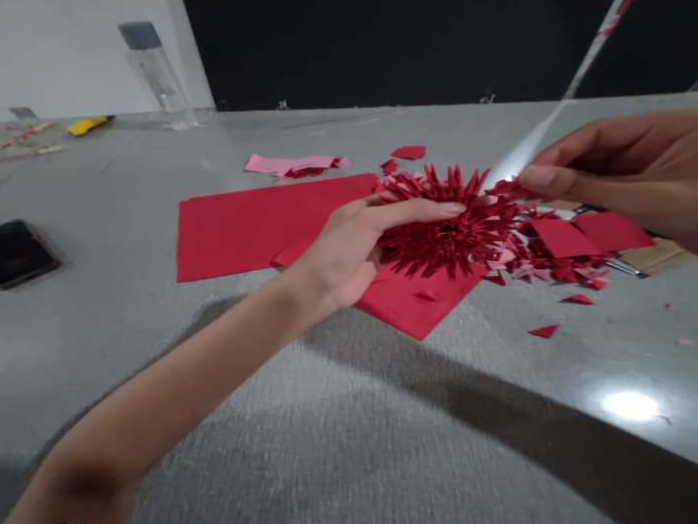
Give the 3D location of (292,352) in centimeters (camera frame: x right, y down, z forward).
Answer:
(-5.5, 11.7, 28.9)

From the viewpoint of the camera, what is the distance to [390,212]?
0.180m

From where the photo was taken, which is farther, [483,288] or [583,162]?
[483,288]

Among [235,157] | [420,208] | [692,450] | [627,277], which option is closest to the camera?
[420,208]

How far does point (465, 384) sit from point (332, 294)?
0.184 meters

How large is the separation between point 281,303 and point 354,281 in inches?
1.96

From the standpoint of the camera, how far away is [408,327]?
1.026ft

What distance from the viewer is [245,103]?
748mm

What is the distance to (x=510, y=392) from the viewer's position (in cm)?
26.5

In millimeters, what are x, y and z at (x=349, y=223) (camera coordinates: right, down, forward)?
(0, -27, 177)

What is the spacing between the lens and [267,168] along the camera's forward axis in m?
0.547

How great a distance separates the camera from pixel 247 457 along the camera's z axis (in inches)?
8.52

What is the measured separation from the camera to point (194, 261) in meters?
0.384

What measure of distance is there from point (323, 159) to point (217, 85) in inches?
15.94

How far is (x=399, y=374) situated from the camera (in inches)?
10.78

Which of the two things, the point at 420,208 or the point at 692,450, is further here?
the point at 692,450

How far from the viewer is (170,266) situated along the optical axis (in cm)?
38.2

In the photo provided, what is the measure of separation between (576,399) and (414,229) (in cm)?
24.2

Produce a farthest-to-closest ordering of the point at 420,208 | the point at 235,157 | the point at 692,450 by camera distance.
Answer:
the point at 235,157, the point at 692,450, the point at 420,208

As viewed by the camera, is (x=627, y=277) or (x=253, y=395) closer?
(x=253, y=395)

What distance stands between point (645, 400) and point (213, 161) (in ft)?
2.309

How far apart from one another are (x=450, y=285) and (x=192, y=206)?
40.4 centimetres

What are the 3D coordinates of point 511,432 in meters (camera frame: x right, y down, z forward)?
(0.129, 0.180, 0.239)
